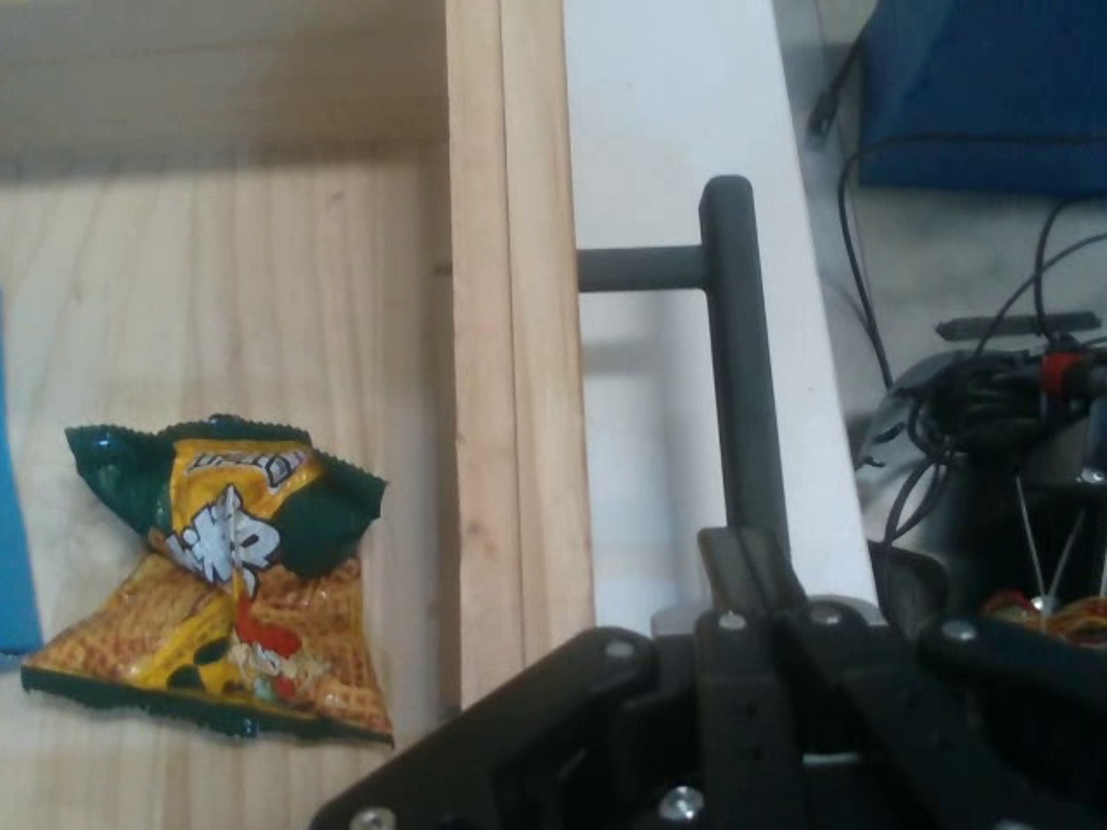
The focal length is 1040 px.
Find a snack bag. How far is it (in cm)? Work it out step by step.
Pixel: (232, 635)
Endpoints: (203, 724), (253, 424)
Apparent span = sqrt((253 - 203)**2 + (724 - 424)**2) = 304 px
Actual span ~ 8.5 cm
Depth = focal length * actual span / apparent span = 1040 * 8.5 / 304 = 29.1 cm
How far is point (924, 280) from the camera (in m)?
0.913
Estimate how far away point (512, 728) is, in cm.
11.7
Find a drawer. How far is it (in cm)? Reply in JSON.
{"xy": [289, 211], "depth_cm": 35.7}
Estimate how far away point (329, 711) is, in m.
0.288
